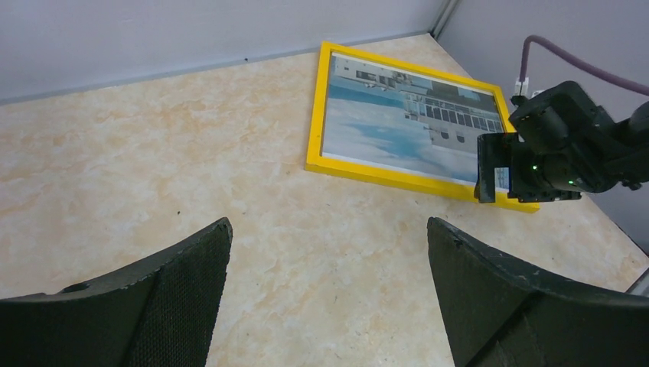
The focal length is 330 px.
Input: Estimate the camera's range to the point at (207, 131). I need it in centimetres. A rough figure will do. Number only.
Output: 55
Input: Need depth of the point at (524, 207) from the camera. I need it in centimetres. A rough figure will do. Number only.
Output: 61
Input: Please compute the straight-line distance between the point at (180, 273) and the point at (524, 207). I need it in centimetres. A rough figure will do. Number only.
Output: 66
